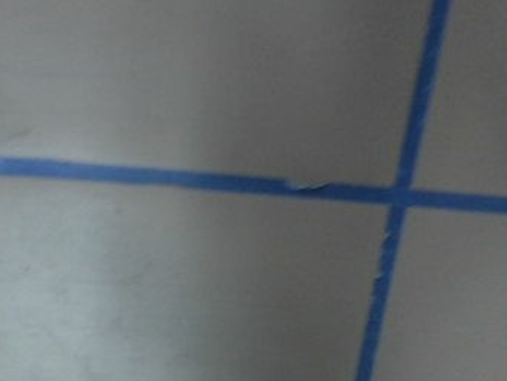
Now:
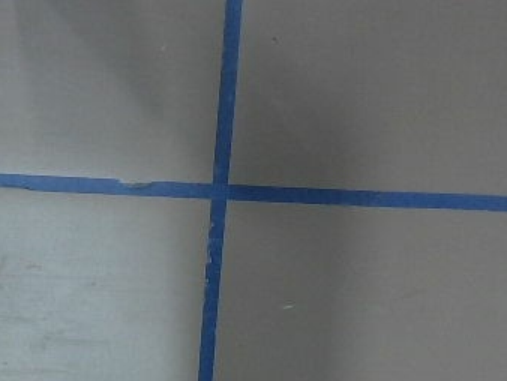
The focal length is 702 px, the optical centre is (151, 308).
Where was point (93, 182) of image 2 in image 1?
[257, 184]
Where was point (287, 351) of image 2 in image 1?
[450, 380]
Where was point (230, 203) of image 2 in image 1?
[410, 210]
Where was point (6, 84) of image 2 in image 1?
[171, 70]
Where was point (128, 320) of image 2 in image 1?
[279, 339]
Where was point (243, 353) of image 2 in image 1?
[402, 380]
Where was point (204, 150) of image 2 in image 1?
[384, 155]
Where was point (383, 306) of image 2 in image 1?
out of view
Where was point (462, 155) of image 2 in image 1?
out of view
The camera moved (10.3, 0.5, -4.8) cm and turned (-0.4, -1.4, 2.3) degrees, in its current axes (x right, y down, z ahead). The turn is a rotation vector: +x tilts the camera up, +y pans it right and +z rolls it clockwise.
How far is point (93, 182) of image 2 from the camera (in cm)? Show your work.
Match in image 1: (257, 184)
Lens distortion: small
Corrected for the turn = (257, 184) rotated by (0.4, 1.4, -2.3) degrees = (270, 174)
Disparity in x = 270 - 93 = 177 px
Pixels from centre = 270 - 151 = 119 px
Depth = (focal length × move right - pixels from centre × move ahead) / disparity = (702 × 10.3 - 119 × (-4.8)) / 177 = (7230.6 - (-571.2)) / 177 = 7801.8 / 177 = 44.1 cm
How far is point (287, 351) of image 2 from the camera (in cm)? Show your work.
Match in image 1: (450, 380)
Lens distortion: small
Corrected for the turn = (450, 380) rotated by (0.4, 1.4, -2.3) degrees = (473, 363)
Disparity in x = 473 - 287 = 186 px
Pixels from centre = 473 - 151 = 322 px
Depth = (focal length × move right - pixels from centre × move ahead) / disparity = (702 × 10.3 - 322 × (-4.8)) / 186 = (7230.6 - (-1545.6)) / 186 = 8776.2 / 186 = 47.2 cm
